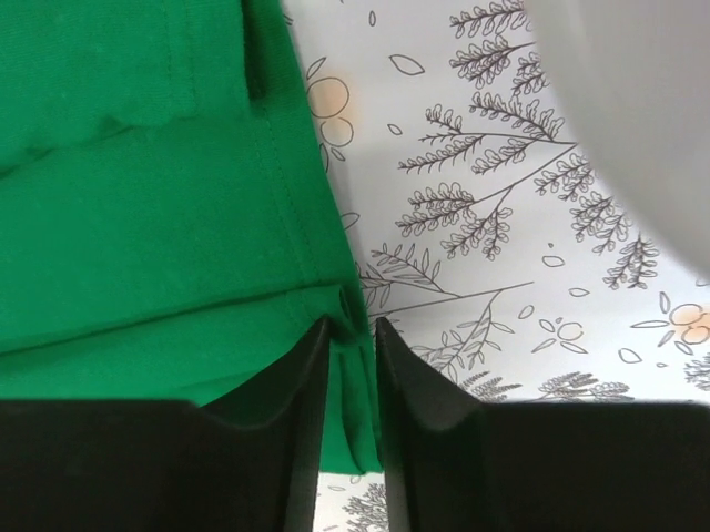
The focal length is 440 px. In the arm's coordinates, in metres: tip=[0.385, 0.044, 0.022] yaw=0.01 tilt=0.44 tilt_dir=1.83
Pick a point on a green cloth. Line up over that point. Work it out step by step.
Green cloth: pixel (173, 244)
Where the gripper would land: (354, 315)
Offset right in the picture ≈ -0.064 m
Offset up in the picture ≈ 0.024 m
Picture right, in the arm's axes = (cos(yaw), sin(yaw)) = (cos(0.01), sin(0.01)) = (1.000, 0.010)
Picture up, in the arm's axes = (-sin(yaw), cos(yaw)) = (-0.010, 1.000)
Move = offset right * picture right + offset up * picture up = -0.064 * (1.000, 0.010) + 0.024 * (-0.010, 1.000) = (-0.064, 0.023) m
Goal = tip + move = (0.385, 0.044) + (-0.064, 0.023) = (0.321, 0.067) m
Distance to move = sqrt((-0.064)^2 + 0.023^2) = 0.068 m
Lined up already (within 0.02 m)? 0.068 >= 0.02, so no
